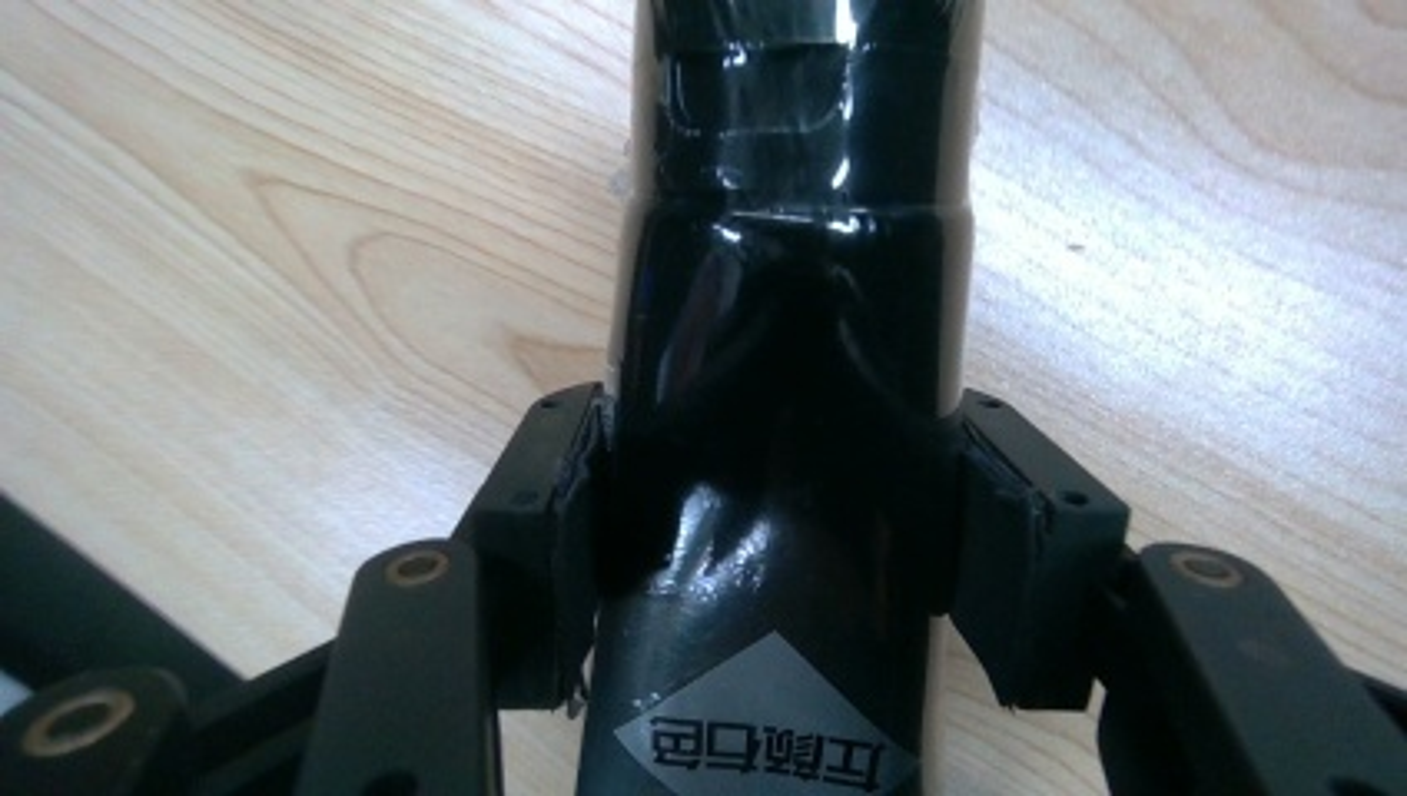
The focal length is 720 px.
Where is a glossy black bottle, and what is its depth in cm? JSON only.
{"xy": [774, 558], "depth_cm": 7.7}
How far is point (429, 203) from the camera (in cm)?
15.1
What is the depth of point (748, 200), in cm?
7.4
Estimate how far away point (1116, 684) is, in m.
0.07
